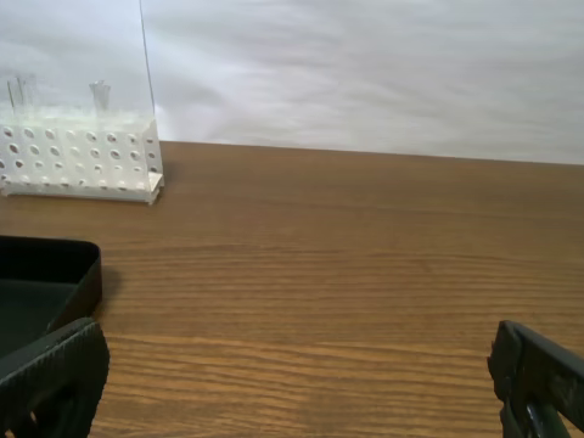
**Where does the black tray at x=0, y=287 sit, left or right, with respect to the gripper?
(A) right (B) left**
B

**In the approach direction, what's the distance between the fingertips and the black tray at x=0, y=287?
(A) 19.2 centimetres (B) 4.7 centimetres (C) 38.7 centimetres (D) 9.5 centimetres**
A

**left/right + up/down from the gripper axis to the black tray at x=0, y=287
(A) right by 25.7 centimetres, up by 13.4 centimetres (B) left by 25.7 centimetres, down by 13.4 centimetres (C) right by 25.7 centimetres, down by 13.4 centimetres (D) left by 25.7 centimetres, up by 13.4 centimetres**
B

